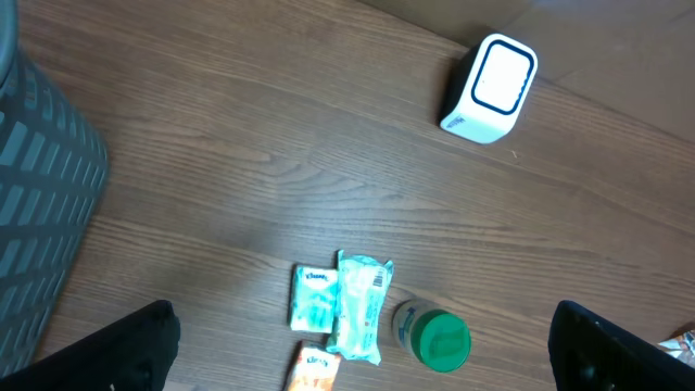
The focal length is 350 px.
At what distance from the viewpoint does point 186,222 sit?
41.6 cm

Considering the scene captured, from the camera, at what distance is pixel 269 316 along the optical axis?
0.430m

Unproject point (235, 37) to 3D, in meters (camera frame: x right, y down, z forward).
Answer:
(-0.147, -0.205, 0.452)

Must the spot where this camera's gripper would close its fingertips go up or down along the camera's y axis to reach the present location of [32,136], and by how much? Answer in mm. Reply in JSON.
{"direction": "up", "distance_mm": 72}

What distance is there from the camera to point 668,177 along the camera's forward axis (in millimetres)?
629

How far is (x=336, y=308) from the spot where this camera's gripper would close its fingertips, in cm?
34.1

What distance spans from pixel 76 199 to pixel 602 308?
727 millimetres

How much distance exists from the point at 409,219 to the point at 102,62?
42.7 cm

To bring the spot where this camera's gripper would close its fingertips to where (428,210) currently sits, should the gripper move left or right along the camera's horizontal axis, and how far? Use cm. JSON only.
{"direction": "right", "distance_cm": 11.3}

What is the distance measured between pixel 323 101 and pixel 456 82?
0.644 ft

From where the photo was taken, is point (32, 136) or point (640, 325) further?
point (640, 325)

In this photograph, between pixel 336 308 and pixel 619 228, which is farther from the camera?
pixel 619 228

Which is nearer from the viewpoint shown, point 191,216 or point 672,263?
point 191,216

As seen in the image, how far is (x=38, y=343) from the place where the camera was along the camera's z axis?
364mm

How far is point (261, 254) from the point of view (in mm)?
435

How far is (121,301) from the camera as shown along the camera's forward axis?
0.391 meters

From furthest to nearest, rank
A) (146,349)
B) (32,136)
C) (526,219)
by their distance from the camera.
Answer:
(526,219), (32,136), (146,349)

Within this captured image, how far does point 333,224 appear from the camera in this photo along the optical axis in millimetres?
462

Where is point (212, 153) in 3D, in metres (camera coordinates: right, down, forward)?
(-0.167, -0.052, 0.431)

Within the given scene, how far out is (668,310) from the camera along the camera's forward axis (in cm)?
59.9

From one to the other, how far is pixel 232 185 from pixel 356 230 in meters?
0.168

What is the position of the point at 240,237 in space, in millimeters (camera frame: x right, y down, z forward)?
(-132, 50, 430)

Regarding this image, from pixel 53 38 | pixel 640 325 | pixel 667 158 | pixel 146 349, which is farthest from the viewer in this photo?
pixel 667 158

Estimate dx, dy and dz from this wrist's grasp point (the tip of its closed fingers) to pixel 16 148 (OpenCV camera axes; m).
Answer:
(-0.200, -0.063, 0.116)

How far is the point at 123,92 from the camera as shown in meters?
0.412

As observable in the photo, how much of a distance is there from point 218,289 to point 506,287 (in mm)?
402

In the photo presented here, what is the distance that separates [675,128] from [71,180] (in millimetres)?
888
